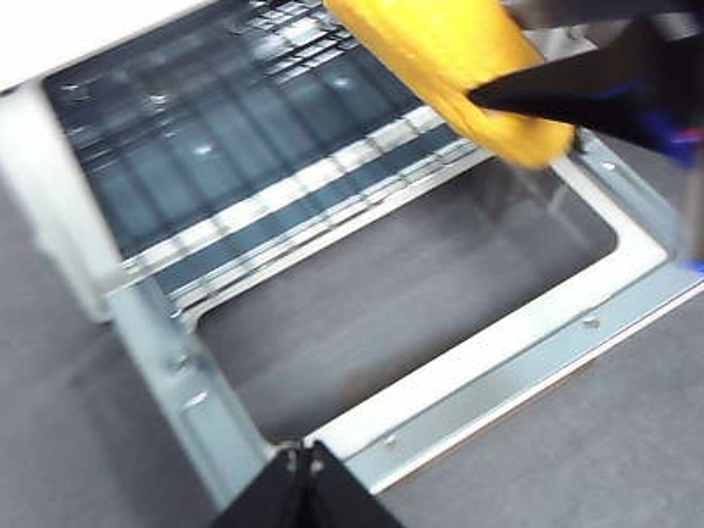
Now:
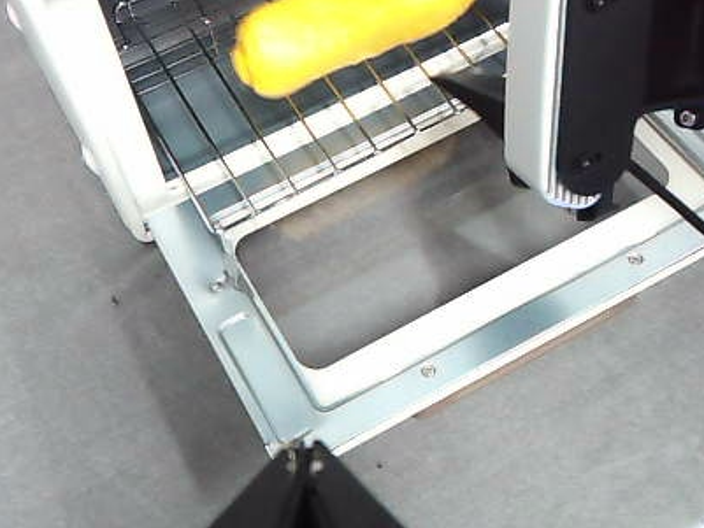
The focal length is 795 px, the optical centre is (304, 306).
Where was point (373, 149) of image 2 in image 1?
[327, 223]
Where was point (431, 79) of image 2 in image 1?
[381, 150]
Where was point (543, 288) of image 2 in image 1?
[502, 357]
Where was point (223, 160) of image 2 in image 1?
[180, 237]
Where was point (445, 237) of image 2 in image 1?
[404, 306]
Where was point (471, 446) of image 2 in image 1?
[440, 517]
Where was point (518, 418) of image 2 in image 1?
[486, 486]
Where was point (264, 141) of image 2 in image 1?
[220, 216]
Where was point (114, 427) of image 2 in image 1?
[77, 514]
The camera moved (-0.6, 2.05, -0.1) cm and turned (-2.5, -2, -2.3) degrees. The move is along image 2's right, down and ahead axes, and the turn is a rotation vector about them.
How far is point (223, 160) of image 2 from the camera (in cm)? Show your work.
Same point in image 1: (180, 237)
Lens distortion: small
Corrected for the turn = (180, 237) rotated by (2.5, 2, 2.3) degrees = (211, 198)
Disparity in y = 198 − 160 = 38 px
Pixels from centre = 198 − 306 = -108 px
Depth = (focal length × move down − pixels from centre × move ahead) / disparity = (795 × 2.05 − (-108) × (-0.1)) / 38 = (1629.75 − 10.8) / 38 = 1618.95 / 38 = 42.6 cm
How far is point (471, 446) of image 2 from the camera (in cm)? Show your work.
Same point in image 1: (440, 517)
Lens distortion: small
Corrected for the turn = (440, 517) rotated by (2.5, 2, 2.3) degrees = (459, 487)
Disparity in y = 487 − 446 = 41 px
Pixels from centre = 487 − 306 = 181 px
Depth = (focal length × move down − pixels from centre × move ahead) / disparity = (795 × 2.05 − 181 × (-0.1)) / 41 = (1629.75 − (-18.1)) / 41 = 1647.85 / 41 = 40.2 cm
